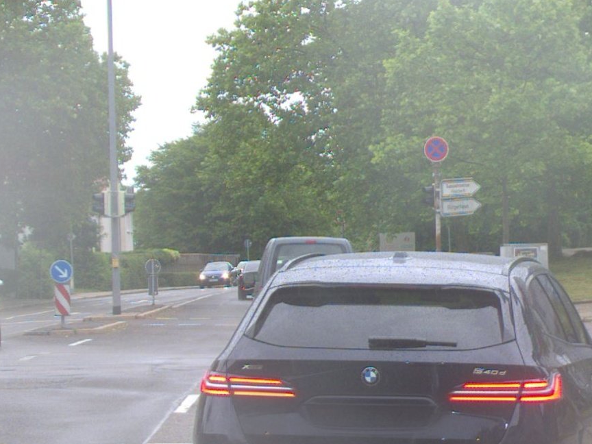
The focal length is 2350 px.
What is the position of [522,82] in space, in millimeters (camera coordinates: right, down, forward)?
(6209, -3805, 64253)

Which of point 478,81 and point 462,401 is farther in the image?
point 478,81

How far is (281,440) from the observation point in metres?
10.2

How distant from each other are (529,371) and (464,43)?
5439cm

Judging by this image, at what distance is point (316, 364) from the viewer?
33.2 feet

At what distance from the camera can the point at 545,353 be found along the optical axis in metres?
10.0

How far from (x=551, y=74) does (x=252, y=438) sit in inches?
2112

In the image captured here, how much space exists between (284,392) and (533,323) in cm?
113

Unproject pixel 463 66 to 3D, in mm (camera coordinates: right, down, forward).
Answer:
(4460, -4113, 62595)

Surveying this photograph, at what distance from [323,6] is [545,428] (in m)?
66.0

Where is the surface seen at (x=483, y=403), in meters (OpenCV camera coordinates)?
(0.80, 0.77, 9.97)

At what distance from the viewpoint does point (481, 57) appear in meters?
62.8

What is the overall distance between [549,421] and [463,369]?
427mm

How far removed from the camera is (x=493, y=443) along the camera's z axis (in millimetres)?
10032

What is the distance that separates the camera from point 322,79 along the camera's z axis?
76.4m

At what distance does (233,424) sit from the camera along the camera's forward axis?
400 inches

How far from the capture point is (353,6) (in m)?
77.5

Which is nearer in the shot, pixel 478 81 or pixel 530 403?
pixel 530 403

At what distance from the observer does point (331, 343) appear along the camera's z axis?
1020 centimetres

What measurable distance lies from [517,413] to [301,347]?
0.97 metres
